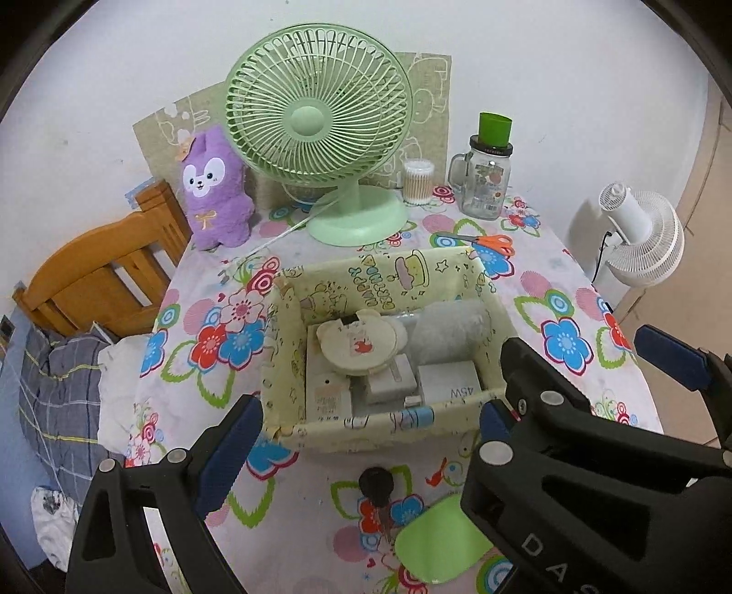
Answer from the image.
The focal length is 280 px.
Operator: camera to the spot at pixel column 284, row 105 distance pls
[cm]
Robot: 21.0 cm
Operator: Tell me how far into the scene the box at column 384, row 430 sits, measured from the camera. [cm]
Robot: 16.8 cm
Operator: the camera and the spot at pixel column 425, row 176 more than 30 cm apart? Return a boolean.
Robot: True
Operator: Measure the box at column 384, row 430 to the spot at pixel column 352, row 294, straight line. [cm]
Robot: 15.1 cm
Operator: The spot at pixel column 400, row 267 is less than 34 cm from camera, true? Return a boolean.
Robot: True
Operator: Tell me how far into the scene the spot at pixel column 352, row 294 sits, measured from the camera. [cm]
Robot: 28.2 cm
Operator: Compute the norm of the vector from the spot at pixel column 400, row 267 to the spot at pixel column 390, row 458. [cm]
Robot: 18.1 cm
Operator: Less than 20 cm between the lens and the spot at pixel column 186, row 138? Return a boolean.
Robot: False
